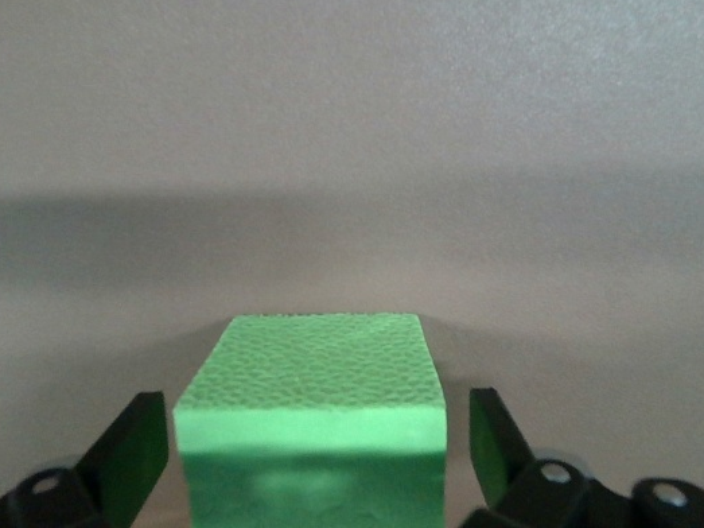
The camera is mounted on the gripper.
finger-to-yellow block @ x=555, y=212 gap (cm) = Not visible.
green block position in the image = x=308, y=414
